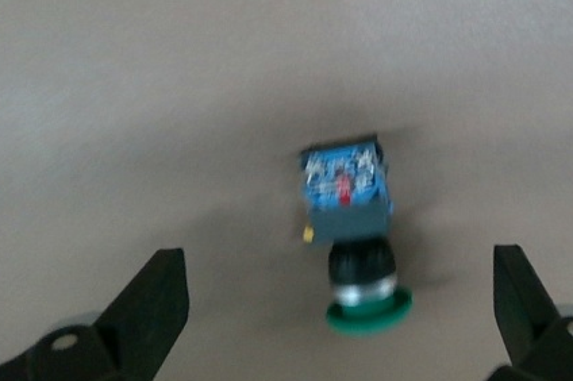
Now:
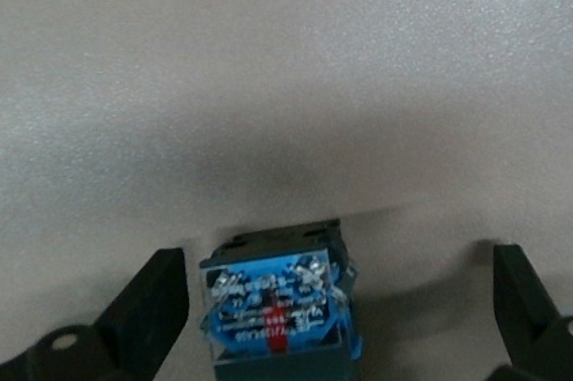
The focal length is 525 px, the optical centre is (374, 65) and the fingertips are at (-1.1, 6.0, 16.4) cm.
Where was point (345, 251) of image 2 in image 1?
[382, 152]
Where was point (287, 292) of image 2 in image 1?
[350, 171]
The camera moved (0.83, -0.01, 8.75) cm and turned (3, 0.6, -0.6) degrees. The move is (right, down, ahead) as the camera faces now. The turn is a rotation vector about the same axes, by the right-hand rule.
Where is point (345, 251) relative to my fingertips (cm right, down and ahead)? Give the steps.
Match in image 1: (382, 152)
Lens distortion: small
With the camera's turn undone = (382, 152) rotated by (-3, -0.6, 0.6) degrees = (375, 181)
Parallax in y = 181 - 251 = -70 px
Pixels from centre = 181 - 65 = 116 px
Depth = (focal length * move down - pixels from centre * move ahead) / parallax = (525 * (-0.01) - 116 * 8.75) / (-70) = (-5.25 - 1015) / (-70) = -1020.25 / (-70) = 14.6 cm
Right of the camera = (x - centre x) * depth / focal length = (345 - 374) * 14.6 / 525 = -0.8 cm
Down from the camera = (y - centre y) * depth / focal length = (251 - 65) * 14.6 / 525 = 5.2 cm
From the fingertips = (right, down, depth) - fingertips = (-0.8, 5.2, 14.6) - (-1.1, 6.0, 16.4) = (0.3, -0.8, -1.8) cm
Between the fingers? yes
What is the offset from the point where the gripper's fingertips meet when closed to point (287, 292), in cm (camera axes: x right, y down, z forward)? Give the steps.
Match in image 1: (350, 171)
Lens distortion: small
With the camera's turn undone = (350, 171) rotated by (-3, -0.6, 0.6) degrees = (343, 200)
Parallax in y = 200 - 292 = -92 px
Pixels from centre = 200 - 65 = 135 px
Depth = (focal length * move down - pixels from centre * move ahead) / parallax = (525 * (-0.01) - 135 * 8.75) / (-92) = (-5.25 - 1181.25) / (-92) = -1186.5 / (-92) = 12.9 cm
Right of the camera = (x - centre x) * depth / focal length = (287 - 374) * 12.9 / 525 = -2.1 cm
Down from the camera = (y - centre y) * depth / focal length = (292 - 65) * 12.9 / 525 = 5.6 cm
From the fingertips = (right, down, depth) - fingertips = (-2.1, 5.6, 12.9) - (-1.1, 6.0, 16.4) = (-1.0, -0.4, -3.5) cm
Between the fingers? maybe
